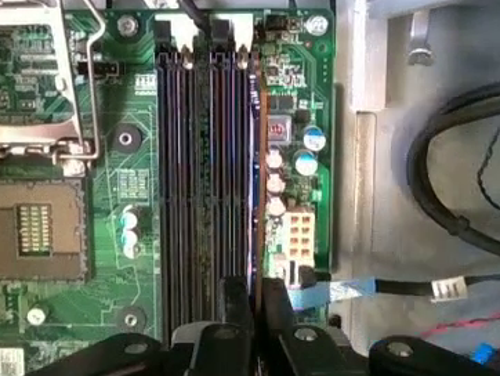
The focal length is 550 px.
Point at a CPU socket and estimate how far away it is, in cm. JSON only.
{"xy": [37, 235], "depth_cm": 21.8}
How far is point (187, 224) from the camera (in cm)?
21.2
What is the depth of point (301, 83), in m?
0.210
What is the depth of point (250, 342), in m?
0.113
